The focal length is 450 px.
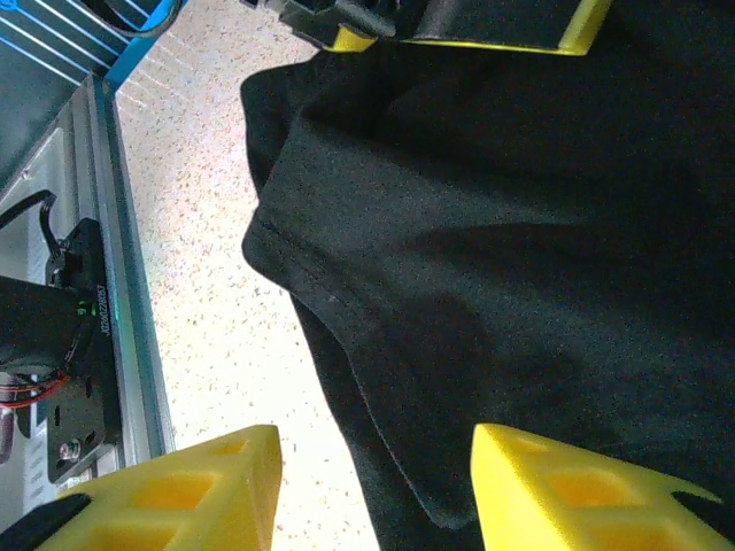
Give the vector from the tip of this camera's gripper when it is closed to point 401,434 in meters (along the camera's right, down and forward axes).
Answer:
(0.011, 0.022, 0.073)

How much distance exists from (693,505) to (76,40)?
0.597 m

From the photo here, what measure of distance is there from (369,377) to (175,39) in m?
0.370

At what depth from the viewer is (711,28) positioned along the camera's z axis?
14.6 cm

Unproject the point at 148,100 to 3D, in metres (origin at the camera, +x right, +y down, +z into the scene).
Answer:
(-0.193, -0.157, 0.390)

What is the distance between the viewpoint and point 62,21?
17.41 inches

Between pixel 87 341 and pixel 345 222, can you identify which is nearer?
pixel 345 222

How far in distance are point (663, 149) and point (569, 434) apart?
9.9cm

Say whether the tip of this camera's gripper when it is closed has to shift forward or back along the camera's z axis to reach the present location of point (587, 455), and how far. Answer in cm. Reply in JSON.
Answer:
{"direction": "back", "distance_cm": 1.9}

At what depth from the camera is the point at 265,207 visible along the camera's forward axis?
0.222 meters

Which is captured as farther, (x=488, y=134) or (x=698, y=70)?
(x=488, y=134)

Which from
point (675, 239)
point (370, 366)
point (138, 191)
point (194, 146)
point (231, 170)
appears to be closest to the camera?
point (675, 239)

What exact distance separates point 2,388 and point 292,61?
282 mm

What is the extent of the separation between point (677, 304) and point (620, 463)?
7.9cm

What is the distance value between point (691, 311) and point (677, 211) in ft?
0.111

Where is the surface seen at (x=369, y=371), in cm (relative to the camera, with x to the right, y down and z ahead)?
(0.0, 3.7, 18.2)

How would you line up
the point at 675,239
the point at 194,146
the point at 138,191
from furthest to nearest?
the point at 138,191 > the point at 194,146 > the point at 675,239

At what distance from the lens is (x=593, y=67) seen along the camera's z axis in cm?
16.7

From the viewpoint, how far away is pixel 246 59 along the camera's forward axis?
0.316m

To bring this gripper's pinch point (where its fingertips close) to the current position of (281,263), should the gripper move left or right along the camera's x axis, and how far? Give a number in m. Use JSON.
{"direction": "left", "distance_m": 0.044}

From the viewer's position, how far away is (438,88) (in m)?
0.201

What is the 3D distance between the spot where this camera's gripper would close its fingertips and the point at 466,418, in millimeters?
74

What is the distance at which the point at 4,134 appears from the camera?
1.647 feet

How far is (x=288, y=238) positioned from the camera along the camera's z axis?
0.218 meters

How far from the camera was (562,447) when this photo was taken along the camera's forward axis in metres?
0.078

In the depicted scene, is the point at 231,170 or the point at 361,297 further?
the point at 231,170

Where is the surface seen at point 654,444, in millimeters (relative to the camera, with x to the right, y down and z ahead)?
(81, 47, 127)
